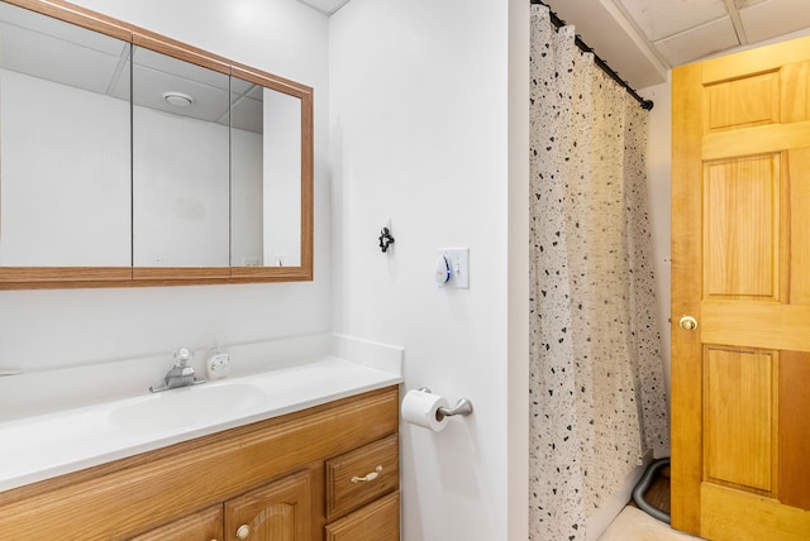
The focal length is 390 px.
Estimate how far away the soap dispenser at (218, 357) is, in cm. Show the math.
Endpoints: (216, 338), (216, 380)
Real size ≈ 15.7 cm
Size in pixels = 380 - 338 = 42 px
Depth = focal length · real size / size in pixels = 390 · 15.7 / 42 = 145.8 cm
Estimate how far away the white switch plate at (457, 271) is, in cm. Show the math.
Endpoints: (456, 247), (456, 288)
Real size ≈ 13.6 cm
Size in pixels = 288 - 247 = 41 px
Depth = focal length · real size / size in pixels = 390 · 13.6 / 41 = 129.4 cm
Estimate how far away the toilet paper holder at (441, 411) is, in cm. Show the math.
Endpoints: (418, 389), (472, 403)
Real size ≈ 18.0 cm
Size in pixels = √((472 - 418)² + (403 - 389)²) = 56 px
Depth = focal length · real size / size in pixels = 390 · 18.0 / 56 = 125.4 cm
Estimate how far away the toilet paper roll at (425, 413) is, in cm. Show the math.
Endpoints: (400, 406), (447, 421)
Real size ≈ 15.9 cm
Size in pixels = √((447 - 400)² + (421 - 406)²) = 49 px
Depth = focal length · real size / size in pixels = 390 · 15.9 / 49 = 126.6 cm
